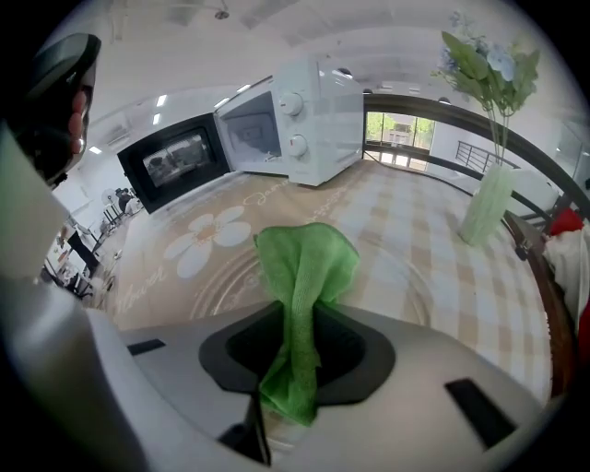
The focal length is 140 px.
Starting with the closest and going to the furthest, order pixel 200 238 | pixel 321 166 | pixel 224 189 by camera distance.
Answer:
pixel 200 238 → pixel 321 166 → pixel 224 189

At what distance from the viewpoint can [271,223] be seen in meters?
0.224

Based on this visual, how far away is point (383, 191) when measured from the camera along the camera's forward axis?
271mm

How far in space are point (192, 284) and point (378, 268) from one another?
22.6 cm

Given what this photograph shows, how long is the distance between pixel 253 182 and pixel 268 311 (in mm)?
397

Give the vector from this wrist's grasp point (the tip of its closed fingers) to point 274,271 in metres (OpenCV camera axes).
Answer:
(-0.013, -0.023, 0.004)

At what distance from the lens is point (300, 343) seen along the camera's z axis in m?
0.088

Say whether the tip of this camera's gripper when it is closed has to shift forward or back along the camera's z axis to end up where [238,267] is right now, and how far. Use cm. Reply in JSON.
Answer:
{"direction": "forward", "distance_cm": 5.6}

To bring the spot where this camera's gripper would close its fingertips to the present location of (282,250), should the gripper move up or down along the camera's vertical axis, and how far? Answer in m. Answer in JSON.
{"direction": "up", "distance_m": 0.040}

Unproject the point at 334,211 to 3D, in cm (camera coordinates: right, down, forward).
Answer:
(6.0, -3.9, 23.0)

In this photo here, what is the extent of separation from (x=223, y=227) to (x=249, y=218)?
0.051 meters

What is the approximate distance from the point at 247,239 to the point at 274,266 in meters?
0.108

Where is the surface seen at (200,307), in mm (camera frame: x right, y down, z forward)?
(-108, 81, 125)

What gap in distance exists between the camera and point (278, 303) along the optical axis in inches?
3.78

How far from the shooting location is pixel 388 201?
0.779 feet

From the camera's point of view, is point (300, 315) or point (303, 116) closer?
point (300, 315)

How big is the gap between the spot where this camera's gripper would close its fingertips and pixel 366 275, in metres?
0.084

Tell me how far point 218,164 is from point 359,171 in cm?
49.5

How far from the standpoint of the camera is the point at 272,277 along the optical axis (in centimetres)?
10.9

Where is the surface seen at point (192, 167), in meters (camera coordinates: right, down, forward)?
(-0.377, -0.238, 0.396)

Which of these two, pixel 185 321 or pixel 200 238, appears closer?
pixel 185 321

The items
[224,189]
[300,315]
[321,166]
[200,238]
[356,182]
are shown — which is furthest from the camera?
[224,189]

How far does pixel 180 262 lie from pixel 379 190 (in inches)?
15.91

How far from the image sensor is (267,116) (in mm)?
499

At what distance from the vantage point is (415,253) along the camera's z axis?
14.3cm

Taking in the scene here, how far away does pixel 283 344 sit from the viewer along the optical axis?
91mm

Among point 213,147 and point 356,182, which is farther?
point 213,147
